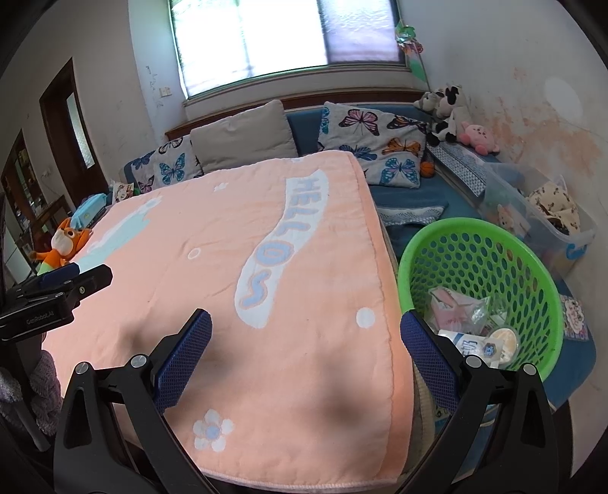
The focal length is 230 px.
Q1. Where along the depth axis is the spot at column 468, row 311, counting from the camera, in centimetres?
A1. 28.3 centimetres

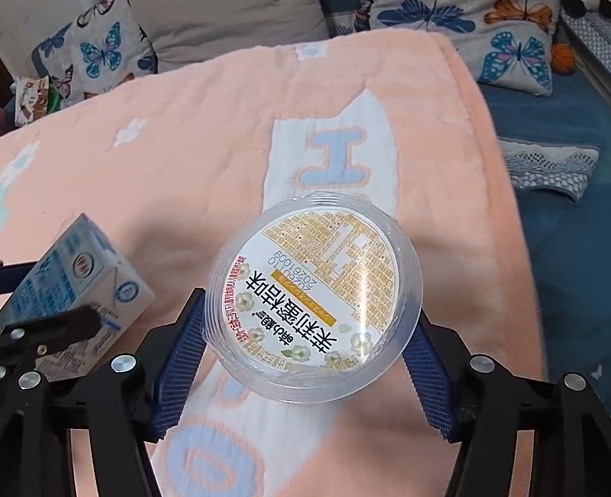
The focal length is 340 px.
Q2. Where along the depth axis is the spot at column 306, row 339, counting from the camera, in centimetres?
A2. 9.7 centimetres

